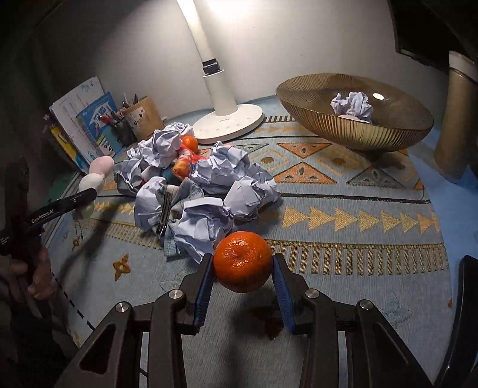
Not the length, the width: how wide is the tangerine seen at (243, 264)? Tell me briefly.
Probably around 3.7 centimetres.
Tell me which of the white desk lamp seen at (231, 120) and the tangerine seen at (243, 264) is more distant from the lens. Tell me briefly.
That's the white desk lamp.
